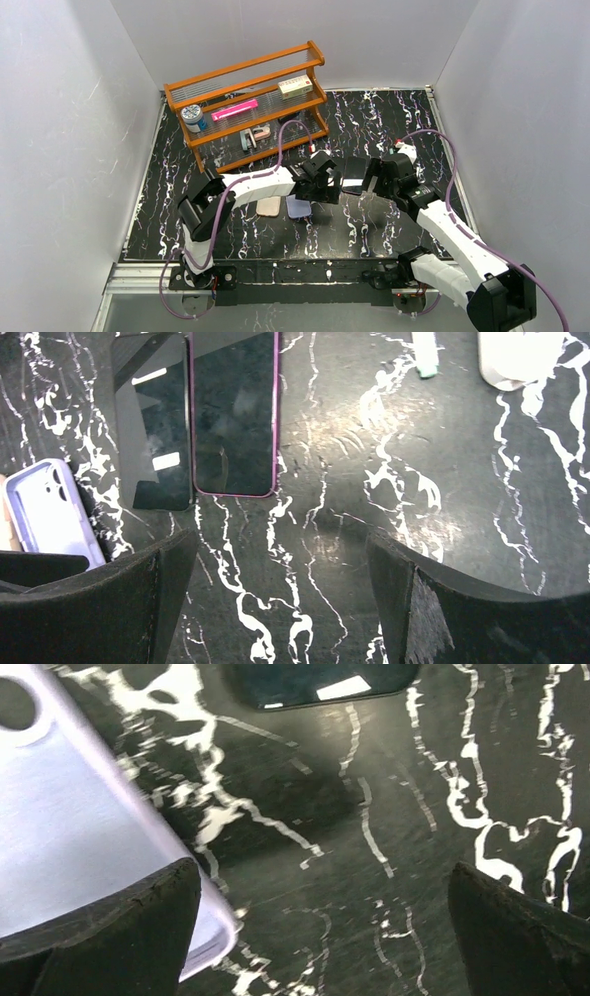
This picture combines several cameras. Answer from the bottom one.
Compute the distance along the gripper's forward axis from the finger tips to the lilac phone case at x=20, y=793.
roughly 1.5 cm
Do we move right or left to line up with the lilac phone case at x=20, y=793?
left
